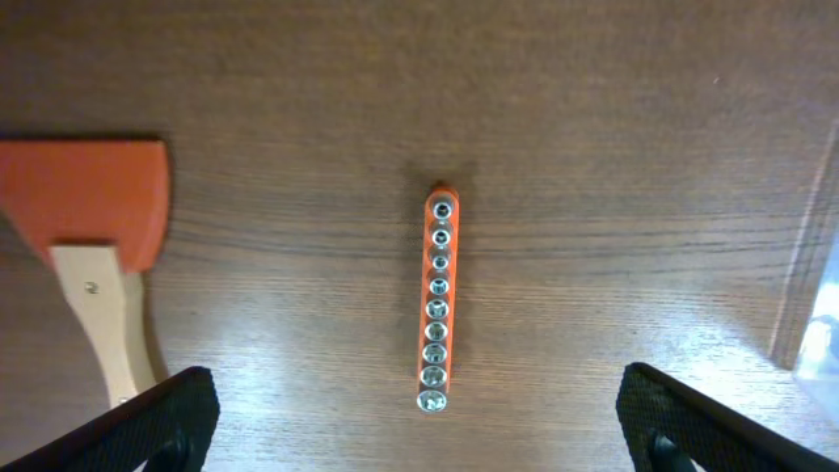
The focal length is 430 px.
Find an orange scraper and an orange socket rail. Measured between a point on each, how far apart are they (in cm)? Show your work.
Orange scraper: pixel (83, 188), depth ≈ 21.7 cm
Orange socket rail: pixel (441, 227), depth ≈ 19.9 cm
Offset in the image plane ≈ 18.4 cm
Depth offset = 21.7 − 19.9 = 1.8 cm
Straight-line distance = √(offset in the image plane² + depth offset²) = √(18.4² + 1.8²) = 18.5 cm
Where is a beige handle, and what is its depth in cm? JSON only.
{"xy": [102, 290], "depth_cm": 22.6}
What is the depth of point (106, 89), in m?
0.207
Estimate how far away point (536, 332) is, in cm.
23.3
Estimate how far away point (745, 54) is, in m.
0.181
